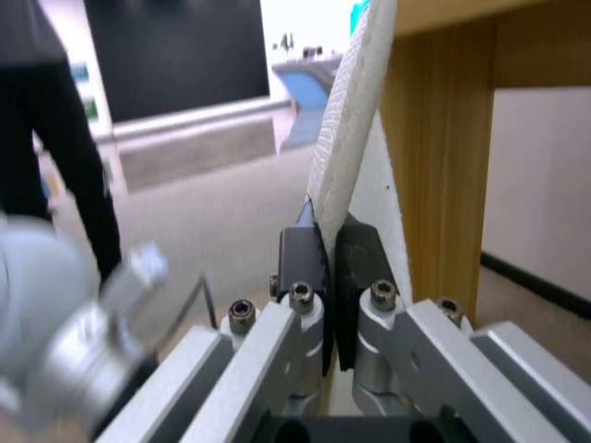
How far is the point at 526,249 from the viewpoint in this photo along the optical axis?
1.078 m

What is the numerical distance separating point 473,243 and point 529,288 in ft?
1.325

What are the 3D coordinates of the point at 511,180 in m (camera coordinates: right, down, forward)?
(0.780, -0.112, 1.077)

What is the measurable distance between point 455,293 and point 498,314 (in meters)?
0.259

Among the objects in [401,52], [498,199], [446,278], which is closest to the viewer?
[401,52]

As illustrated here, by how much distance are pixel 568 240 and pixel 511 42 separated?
22.11 inches

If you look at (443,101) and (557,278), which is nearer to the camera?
(443,101)

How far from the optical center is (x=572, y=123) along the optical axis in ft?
2.903

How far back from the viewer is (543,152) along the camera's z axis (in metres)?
0.967

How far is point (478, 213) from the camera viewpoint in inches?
33.72

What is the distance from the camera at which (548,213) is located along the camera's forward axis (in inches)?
38.88

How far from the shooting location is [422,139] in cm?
72.1

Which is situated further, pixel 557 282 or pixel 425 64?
pixel 557 282

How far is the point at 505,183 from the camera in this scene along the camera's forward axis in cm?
110.0

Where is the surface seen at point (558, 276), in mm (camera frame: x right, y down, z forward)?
(883, 139, 998)

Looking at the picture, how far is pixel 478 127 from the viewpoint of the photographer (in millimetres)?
796

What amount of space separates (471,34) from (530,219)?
2.003ft

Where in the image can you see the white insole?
[351, 123]
